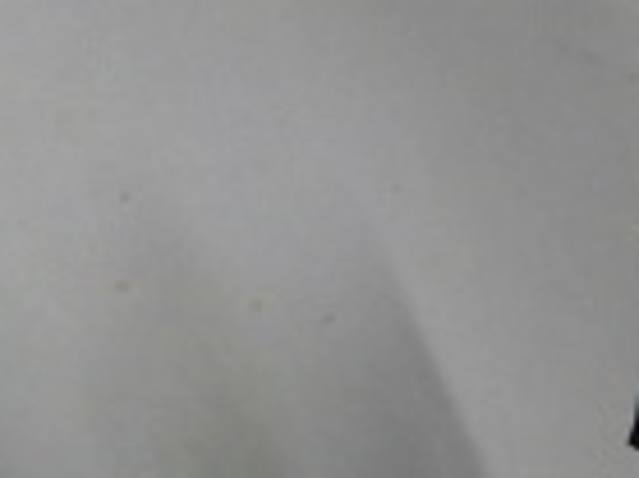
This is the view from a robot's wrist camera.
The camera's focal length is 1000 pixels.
depth of the surface at (553, 71)
a. 32.0 centimeters
b. 8.1 centimeters
c. 16.1 centimeters
d. 63.6 centimeters
c. 16.1 centimeters
Give an estimate of the distance between the surface at (80, 158) and the surface at (264, 43).
a. 3.4 centimeters
b. 2.3 centimeters
c. 5.0 centimeters
a. 3.4 centimeters
What is the depth value of the surface at (80, 158)?
a. 30.1 centimeters
b. 3.3 centimeters
c. 6.8 centimeters
d. 14.3 centimeters
d. 14.3 centimeters
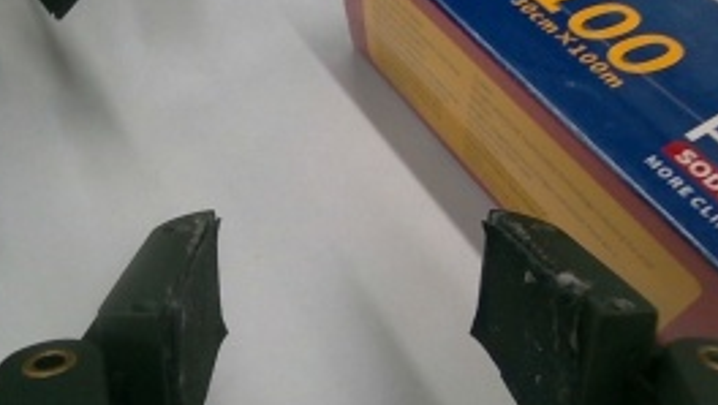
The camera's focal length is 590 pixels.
depth of the surface at (140, 159)
a. 28.7 centimeters
b. 20.1 centimeters
b. 20.1 centimeters
Give an estimate of the distance between the surface at (384, 159) and the surface at (580, 259).
a. 11.1 centimeters
b. 5.5 centimeters
c. 22.3 centimeters
a. 11.1 centimeters
What is the depth value of the surface at (107, 256)?
a. 55.4 centimeters
b. 18.1 centimeters
c. 31.7 centimeters
d. 96.9 centimeters
b. 18.1 centimeters
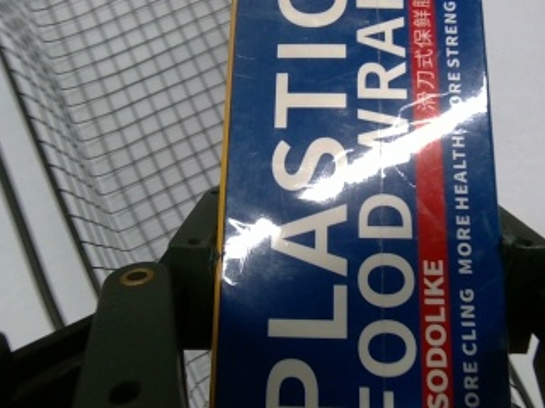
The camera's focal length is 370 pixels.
depth of the surface at (397, 194)
a. 10.4 centimeters
b. 7.4 centimeters
c. 3.8 centimeters
d. 5.3 centimeters
b. 7.4 centimeters
Give an estimate of the distance between the surface at (397, 194) and the surface at (298, 140). Report lengths in cm.
2.4 centimeters
What is the depth value of the surface at (326, 291)?
a. 22.5 centimeters
b. 7.2 centimeters
c. 15.4 centimeters
d. 10.6 centimeters
b. 7.2 centimeters
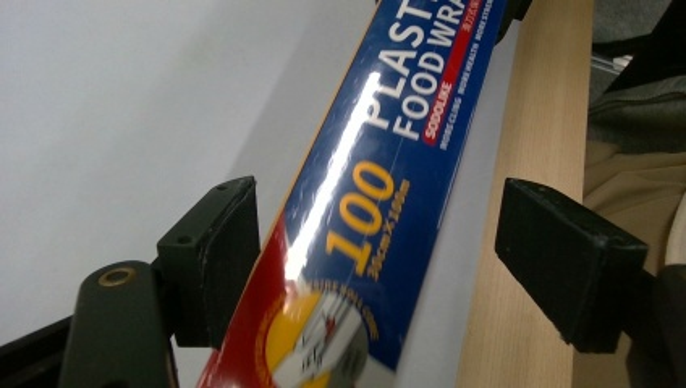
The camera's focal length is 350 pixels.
depth of the surface at (99, 295)
a. 6.0 centimeters
b. 4.0 centimeters
a. 6.0 centimeters
Give an estimate of the distance between the surface at (426, 25) and the surface at (673, 188).
a. 51.5 centimeters
b. 24.0 centimeters
b. 24.0 centimeters
What is the depth value of the surface at (673, 188)?
a. 41.5 centimeters
b. 68.7 centimeters
c. 25.0 centimeters
d. 15.1 centimeters
c. 25.0 centimeters
